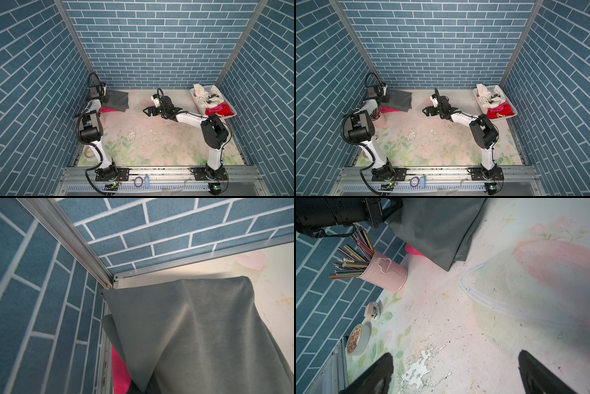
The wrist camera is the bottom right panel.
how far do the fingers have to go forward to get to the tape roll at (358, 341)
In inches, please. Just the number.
9.0
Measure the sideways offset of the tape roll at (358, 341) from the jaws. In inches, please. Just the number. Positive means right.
-11.7
